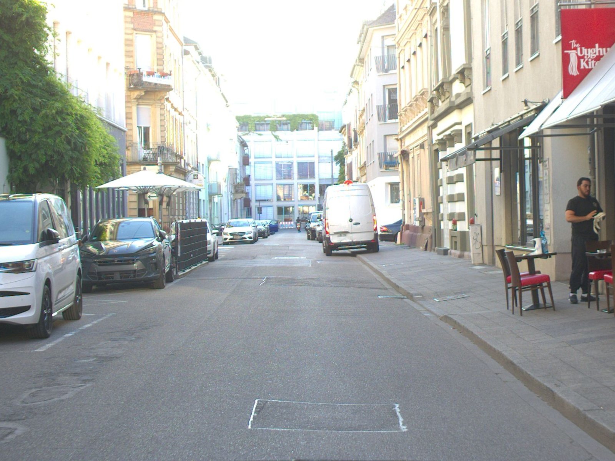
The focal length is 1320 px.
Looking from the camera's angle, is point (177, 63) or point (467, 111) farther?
point (177, 63)

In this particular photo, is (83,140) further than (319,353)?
Yes

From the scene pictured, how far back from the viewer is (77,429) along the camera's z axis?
9.39 m

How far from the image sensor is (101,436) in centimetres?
897

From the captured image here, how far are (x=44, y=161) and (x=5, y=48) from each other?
2.89m

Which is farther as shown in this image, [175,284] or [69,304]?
[175,284]

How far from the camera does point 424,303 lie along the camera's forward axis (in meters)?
23.5

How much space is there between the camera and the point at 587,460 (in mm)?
8406

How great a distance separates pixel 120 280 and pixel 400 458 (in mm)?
19876

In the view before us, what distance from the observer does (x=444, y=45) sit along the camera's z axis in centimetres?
4368

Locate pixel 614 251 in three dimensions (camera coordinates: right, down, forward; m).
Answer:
(4.02, 0.28, 17.17)

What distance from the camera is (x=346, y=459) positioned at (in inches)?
330

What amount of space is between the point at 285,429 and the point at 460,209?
3006 cm

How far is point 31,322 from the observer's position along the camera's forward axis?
633 inches

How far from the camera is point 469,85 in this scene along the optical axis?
119 ft

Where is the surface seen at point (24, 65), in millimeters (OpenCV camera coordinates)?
(-7035, -4066, 32758)

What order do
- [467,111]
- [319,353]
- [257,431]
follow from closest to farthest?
[257,431], [319,353], [467,111]

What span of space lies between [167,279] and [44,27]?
843 centimetres

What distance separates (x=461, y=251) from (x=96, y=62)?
15.4 meters

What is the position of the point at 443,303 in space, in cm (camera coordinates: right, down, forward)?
(233, 124, 2252)

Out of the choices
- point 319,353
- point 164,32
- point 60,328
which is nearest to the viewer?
point 319,353

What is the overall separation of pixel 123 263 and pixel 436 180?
21.7 metres

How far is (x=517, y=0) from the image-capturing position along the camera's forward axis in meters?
28.3
